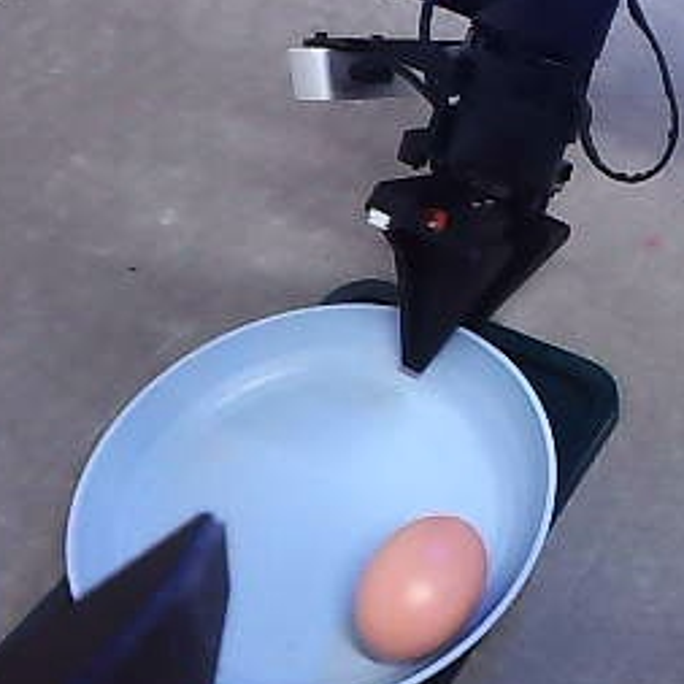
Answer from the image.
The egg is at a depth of 0.465 metres.
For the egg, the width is 0.048 metres.
